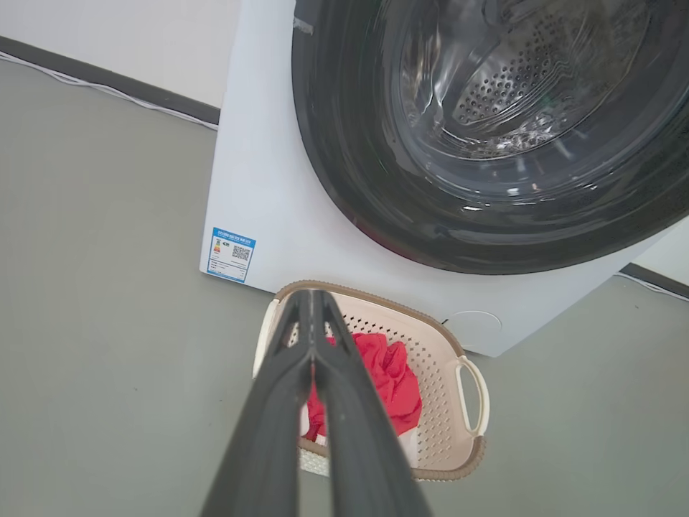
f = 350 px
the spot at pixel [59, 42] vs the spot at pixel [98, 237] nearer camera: The spot at pixel [98, 237].
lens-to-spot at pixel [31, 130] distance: 0.74 metres.
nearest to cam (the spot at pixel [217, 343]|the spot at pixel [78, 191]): The spot at pixel [217, 343].
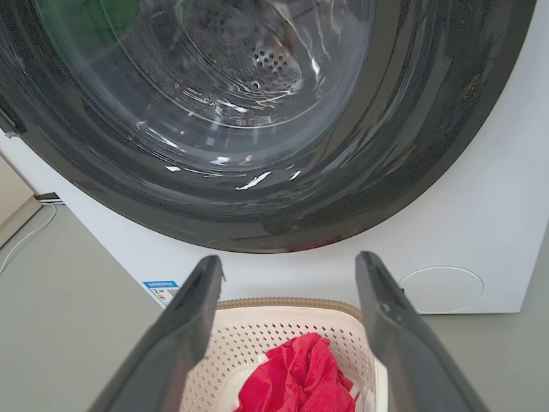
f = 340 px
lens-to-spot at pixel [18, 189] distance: 1.38 metres.
